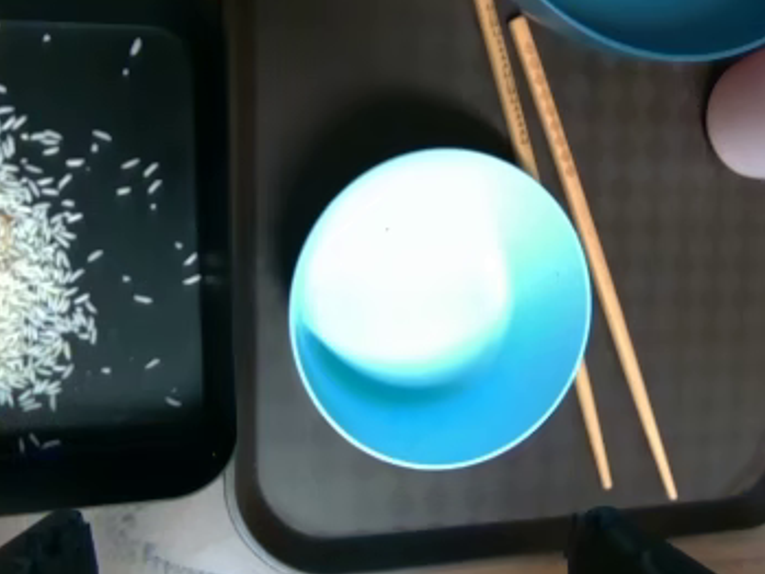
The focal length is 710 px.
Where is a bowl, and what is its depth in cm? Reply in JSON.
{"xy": [441, 274], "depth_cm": 31.1}
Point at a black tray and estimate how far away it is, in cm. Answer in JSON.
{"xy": [143, 450], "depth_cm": 28.9}
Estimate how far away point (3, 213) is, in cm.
26.9
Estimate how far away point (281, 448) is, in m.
0.305
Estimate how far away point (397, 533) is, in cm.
32.1
